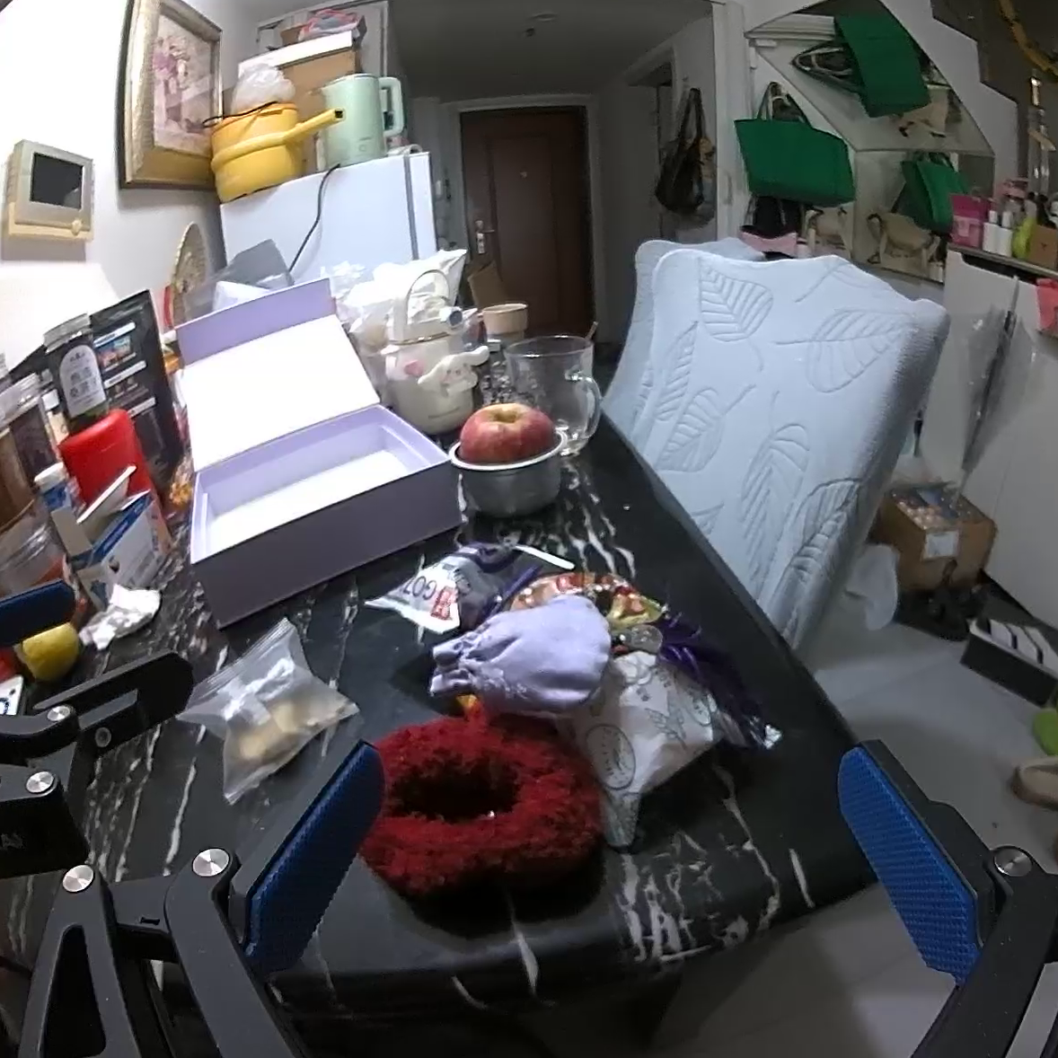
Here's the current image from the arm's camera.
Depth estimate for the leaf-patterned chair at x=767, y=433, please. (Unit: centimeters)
Around 51.6 centimeters.

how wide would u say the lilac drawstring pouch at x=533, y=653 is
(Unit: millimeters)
Around 45 millimeters.

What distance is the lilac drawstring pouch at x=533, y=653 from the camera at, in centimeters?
Around 21.4 centimeters.

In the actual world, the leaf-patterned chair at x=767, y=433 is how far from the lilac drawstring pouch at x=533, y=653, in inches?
Around 15.5 inches.

